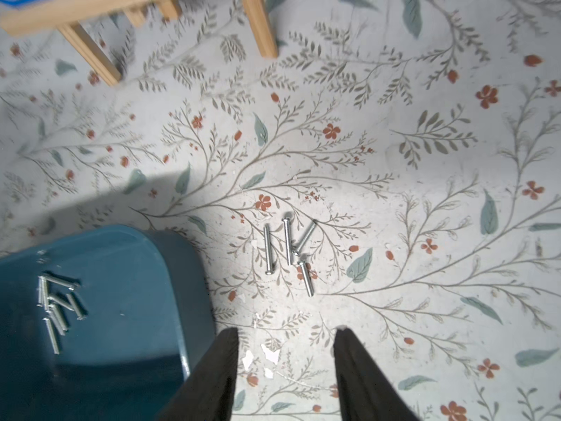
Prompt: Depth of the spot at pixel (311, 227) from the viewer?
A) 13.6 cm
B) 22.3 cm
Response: B) 22.3 cm

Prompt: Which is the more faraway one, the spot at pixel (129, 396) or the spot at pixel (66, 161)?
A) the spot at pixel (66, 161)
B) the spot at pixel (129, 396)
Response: A) the spot at pixel (66, 161)

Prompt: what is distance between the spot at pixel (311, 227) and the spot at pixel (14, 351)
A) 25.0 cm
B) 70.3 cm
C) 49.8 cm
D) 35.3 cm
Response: D) 35.3 cm

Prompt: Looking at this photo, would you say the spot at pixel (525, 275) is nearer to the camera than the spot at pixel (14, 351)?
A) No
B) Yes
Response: B) Yes

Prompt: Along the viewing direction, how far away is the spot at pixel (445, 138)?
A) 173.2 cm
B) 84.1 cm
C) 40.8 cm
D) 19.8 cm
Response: D) 19.8 cm

